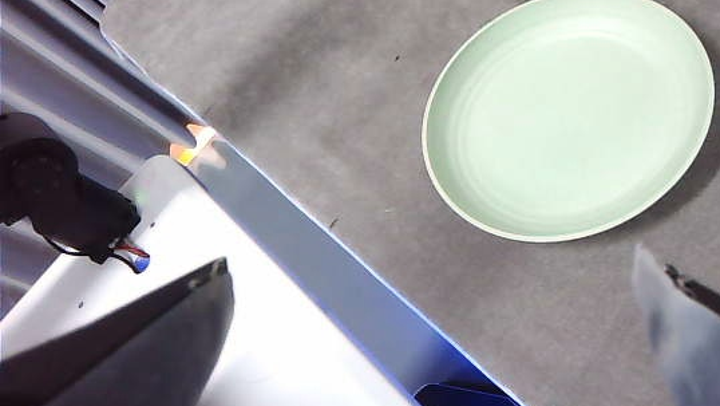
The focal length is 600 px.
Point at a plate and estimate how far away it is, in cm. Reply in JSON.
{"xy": [569, 111], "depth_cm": 42.6}
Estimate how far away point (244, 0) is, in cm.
67.2
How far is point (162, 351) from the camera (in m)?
0.101
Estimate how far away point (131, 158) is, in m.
1.646
